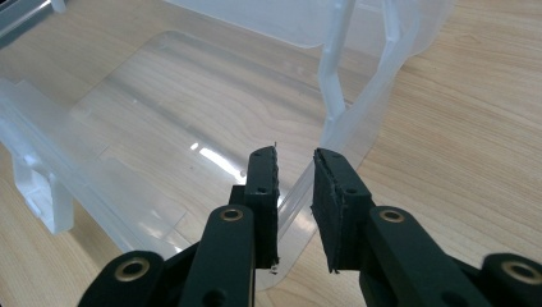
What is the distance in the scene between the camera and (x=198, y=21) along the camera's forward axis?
0.358 meters

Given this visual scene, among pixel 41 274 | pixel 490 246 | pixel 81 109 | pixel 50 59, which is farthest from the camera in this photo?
pixel 50 59

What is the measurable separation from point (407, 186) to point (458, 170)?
3.8cm

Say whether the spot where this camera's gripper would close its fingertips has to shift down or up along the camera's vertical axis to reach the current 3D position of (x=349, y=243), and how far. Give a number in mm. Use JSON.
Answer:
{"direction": "down", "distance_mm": 18}

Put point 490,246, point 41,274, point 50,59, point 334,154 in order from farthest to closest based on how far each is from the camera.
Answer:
point 50,59, point 41,274, point 490,246, point 334,154

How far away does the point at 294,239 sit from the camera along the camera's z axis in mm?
197

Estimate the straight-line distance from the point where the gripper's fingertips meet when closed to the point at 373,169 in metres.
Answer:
0.123

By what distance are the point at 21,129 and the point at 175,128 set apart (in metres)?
0.119

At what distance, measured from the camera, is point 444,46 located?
10.25 inches

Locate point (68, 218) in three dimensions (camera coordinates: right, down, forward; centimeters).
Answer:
(-12.7, 4.1, 17.3)

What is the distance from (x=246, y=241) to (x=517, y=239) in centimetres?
19.7

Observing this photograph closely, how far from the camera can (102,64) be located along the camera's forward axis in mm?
350

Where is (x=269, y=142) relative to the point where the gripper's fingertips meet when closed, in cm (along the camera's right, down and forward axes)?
(-1.0, -1.6, 12.9)

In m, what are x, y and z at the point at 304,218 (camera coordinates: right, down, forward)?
(0.025, 0.047, 0.203)

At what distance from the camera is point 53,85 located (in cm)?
34.7

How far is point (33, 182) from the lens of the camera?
0.641 ft

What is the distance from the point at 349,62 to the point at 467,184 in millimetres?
150

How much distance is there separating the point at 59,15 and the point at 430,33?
533 millimetres

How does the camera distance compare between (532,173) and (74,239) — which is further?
(74,239)

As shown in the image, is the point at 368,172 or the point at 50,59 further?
the point at 50,59

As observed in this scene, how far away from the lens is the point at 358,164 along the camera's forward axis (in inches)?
8.47

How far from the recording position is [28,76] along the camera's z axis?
1.205ft

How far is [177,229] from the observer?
0.711ft

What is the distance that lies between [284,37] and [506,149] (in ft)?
0.749

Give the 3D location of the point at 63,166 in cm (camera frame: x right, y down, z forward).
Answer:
(-11.3, 0.7, 15.0)

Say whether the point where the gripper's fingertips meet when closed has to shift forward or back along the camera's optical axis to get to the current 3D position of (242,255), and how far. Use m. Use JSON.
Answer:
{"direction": "back", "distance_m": 0.055}

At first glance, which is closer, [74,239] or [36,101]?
[74,239]
